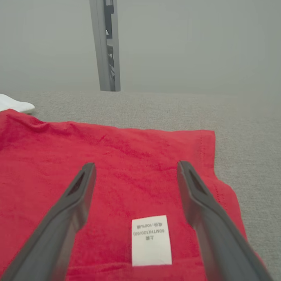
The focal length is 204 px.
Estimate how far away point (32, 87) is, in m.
0.715
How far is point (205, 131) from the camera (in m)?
0.250
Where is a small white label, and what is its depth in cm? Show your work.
Pixel: (151, 240)
Edge pixels: (132, 241), (169, 239)
Size in the image = √((169 − 132)² + (241 − 239)²) = 37 px
Real size ≈ 2.6 cm
Depth = focal length × real size ÷ size in the image = 204 × 2.6 ÷ 37 = 14.3 cm
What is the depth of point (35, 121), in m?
0.243
